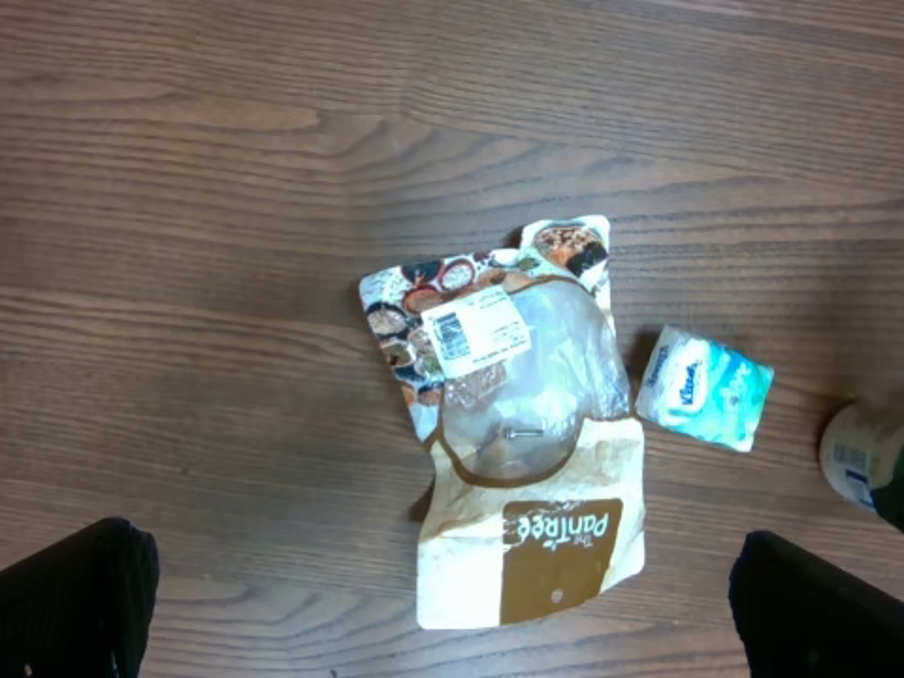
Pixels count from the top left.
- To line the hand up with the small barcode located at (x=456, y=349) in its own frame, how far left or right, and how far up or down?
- 0.9 cm right and 7.1 cm down.
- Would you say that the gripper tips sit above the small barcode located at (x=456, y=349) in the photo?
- No.
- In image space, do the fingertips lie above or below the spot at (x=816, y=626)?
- Above.
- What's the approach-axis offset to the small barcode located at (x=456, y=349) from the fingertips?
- 21.0 cm.
